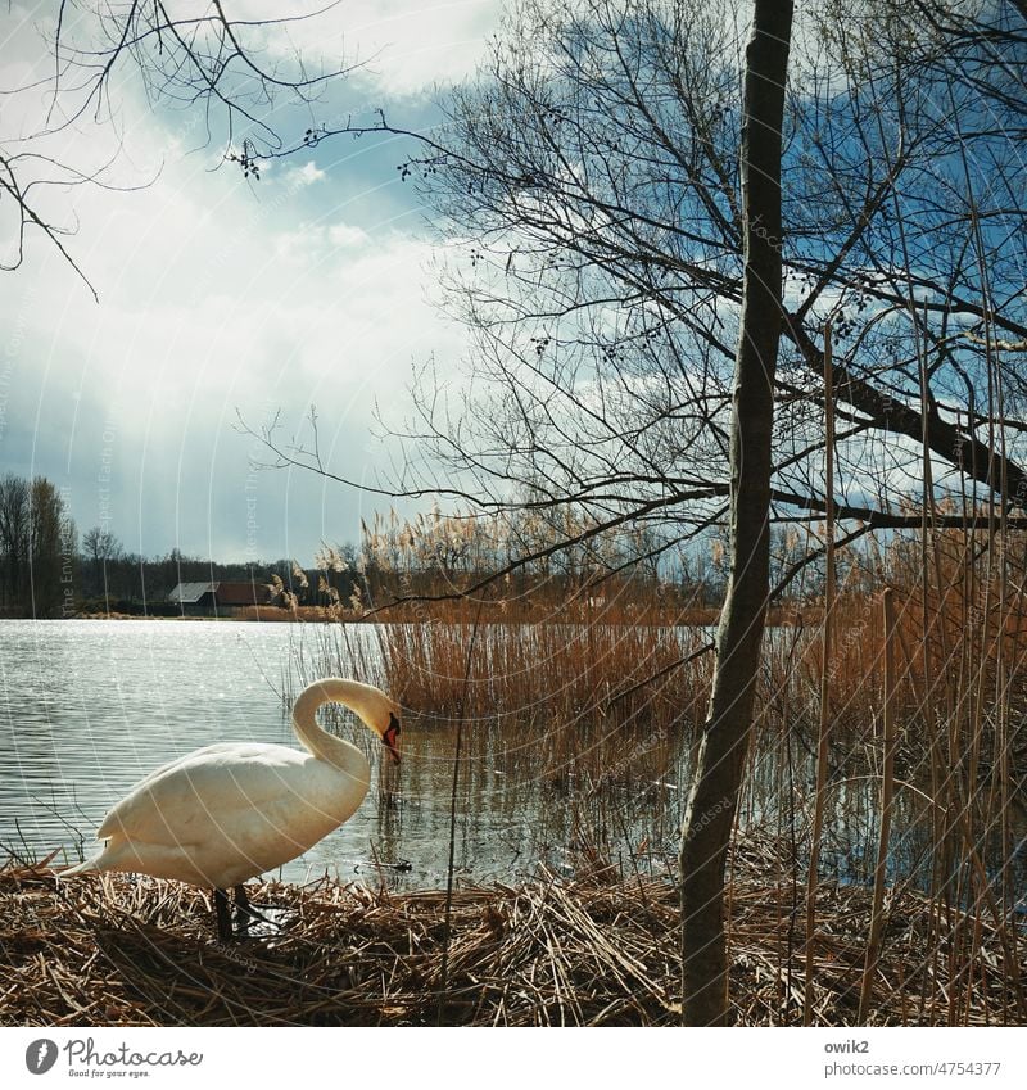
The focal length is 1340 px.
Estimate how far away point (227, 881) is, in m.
4.211
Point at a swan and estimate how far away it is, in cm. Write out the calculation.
Pixel: (247, 801)
Edges: (62, 876), (398, 719)
Size in the image = √((398 - 62)² + (876 - 719)²) = 371 px
Physical size ≈ 117.4 cm
Depth = focal length × physical size / size in the image = 1340 × 117.4 / 371 = 424.0 cm
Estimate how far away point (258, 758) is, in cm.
428.0
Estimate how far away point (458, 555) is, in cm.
615.2
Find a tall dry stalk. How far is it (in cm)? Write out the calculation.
Pixel: (823, 682)
Edges: (808, 1021), (828, 322)
Size in the image = √((828 - 808)² + (1021 - 322)²) = 699 px
Physical size ≈ 169.2 cm
Depth = focal length × physical size / size in the image = 1340 × 169.2 / 699 = 324.4 cm
